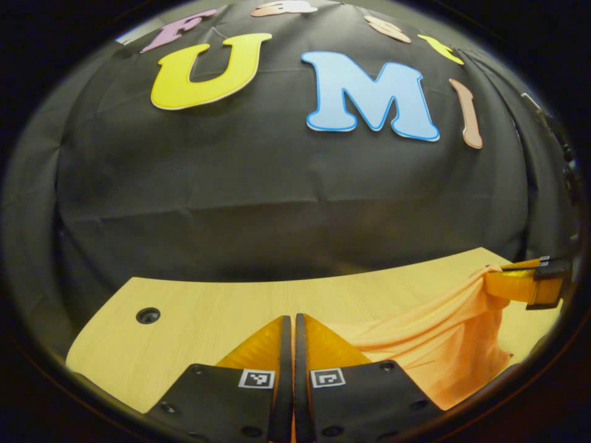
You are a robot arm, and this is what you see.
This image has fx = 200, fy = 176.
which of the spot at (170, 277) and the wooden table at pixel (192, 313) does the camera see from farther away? The spot at (170, 277).
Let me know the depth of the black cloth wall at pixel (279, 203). 43.5 cm.
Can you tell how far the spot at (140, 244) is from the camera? 41.7 cm.
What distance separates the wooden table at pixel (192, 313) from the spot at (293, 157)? 42.6 cm.
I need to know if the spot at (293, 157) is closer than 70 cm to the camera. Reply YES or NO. YES.
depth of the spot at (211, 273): 45.8 cm.
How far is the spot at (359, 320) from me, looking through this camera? 29.0 cm.
